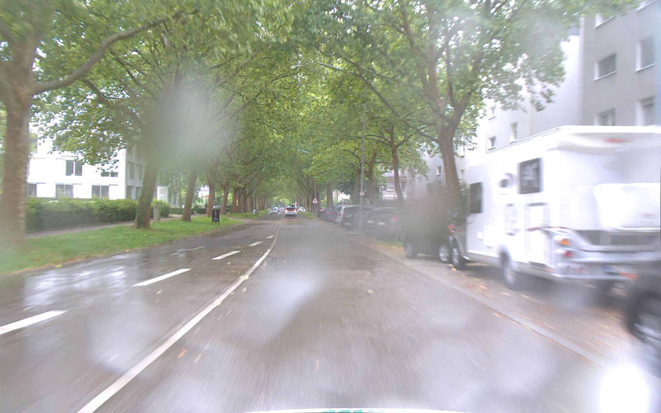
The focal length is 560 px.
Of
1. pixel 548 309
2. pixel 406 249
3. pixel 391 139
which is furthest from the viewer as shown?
pixel 391 139

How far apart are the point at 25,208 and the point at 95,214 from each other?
21.9 m

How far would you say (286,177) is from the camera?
78.2 meters

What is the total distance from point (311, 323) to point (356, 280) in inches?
185

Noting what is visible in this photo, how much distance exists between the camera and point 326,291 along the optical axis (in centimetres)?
1041

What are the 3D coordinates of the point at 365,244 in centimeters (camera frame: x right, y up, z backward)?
(128, -174, -2444)

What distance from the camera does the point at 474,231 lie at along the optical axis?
41.2 feet

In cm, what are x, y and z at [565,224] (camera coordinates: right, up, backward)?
(355, -32, -862)

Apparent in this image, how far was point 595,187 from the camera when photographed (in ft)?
28.5

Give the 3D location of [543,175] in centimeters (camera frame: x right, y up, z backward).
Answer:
(343, 44, -920)

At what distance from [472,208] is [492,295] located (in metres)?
3.25

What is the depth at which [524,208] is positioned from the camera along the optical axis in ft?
32.4

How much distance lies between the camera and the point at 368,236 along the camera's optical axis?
30258 millimetres

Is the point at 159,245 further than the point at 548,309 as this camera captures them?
Yes

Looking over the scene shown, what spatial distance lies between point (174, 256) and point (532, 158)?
43.0ft

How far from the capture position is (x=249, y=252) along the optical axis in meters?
19.8

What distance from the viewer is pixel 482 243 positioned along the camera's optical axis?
478 inches

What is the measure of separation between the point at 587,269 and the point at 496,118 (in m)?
44.3

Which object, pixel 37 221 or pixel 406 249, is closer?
pixel 406 249

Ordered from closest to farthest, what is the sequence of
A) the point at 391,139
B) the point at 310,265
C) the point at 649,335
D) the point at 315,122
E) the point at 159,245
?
the point at 649,335 → the point at 310,265 → the point at 159,245 → the point at 391,139 → the point at 315,122

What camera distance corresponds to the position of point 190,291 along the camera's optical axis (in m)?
10.5

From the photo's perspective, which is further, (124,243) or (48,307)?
(124,243)

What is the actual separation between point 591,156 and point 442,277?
4.83 metres
